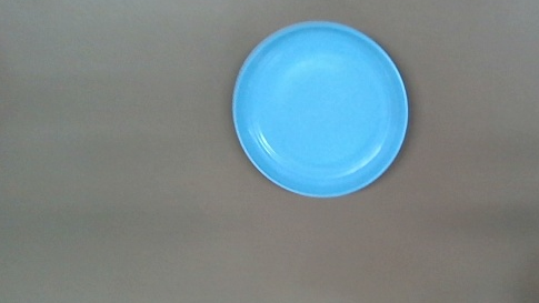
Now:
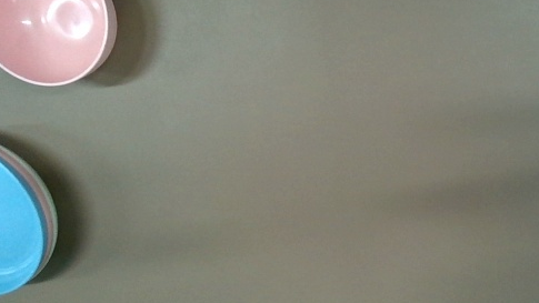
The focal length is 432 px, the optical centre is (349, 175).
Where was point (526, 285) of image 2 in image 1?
[414, 217]
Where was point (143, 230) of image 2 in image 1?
[39, 113]
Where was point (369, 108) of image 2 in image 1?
[268, 11]
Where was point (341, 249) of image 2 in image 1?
[233, 156]
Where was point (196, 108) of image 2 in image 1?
out of view
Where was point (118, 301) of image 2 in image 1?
[11, 185]
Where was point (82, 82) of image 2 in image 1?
out of view
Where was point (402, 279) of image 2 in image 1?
[292, 195]
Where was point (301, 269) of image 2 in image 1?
[193, 172]
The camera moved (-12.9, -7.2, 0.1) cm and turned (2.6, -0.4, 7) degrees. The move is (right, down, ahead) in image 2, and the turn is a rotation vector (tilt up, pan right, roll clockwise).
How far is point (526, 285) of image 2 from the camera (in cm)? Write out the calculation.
In image 1: (414, 217)
Lens distortion: small
Without the rotation = (414, 217) rotated by (-2.6, 0.4, -7) degrees = (423, 228)
Shift in x = 423 - 526 = -103 px
Pixels from centre = 423 - 349 = 74 px
Depth = (focal length * move right - pixels from centre * move ahead) / shift = (432 * (-12.9) - 74 * 0.1) / (-103) = (-5572.8 - 7.4) / (-103) = -5580.2 / (-103) = 54.2 cm
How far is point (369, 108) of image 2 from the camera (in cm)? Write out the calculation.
In image 1: (268, 11)
Lens distortion: small
Without the rotation = (268, 11) rotated by (-2.6, 0.4, -7) degrees = (254, 44)
Shift in x = 254 - 369 = -115 px
Pixels from centre = 254 - 349 = -95 px
Depth = (focal length * move right - pixels from centre * move ahead) / shift = (432 * (-12.9) - (-95) * 0.1) / (-115) = (-5572.8 - (-9.5)) / (-115) = -5563.3 / (-115) = 48.4 cm
